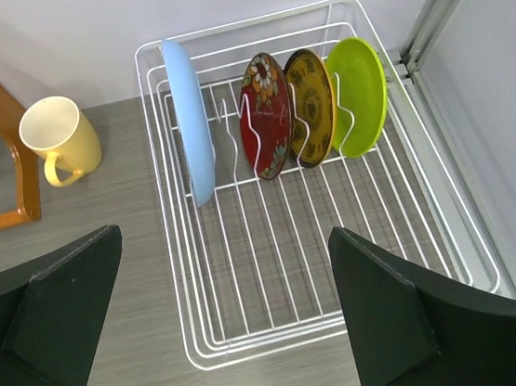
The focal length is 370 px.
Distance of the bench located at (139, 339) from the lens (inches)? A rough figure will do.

around 18 inches

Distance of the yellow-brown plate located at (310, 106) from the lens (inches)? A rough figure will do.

around 19 inches

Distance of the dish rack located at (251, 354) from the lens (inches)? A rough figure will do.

around 17 inches

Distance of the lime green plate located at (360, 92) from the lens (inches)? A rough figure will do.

around 18 inches

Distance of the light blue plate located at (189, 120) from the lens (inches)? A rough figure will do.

around 14 inches

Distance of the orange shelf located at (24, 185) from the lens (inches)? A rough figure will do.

around 20 inches

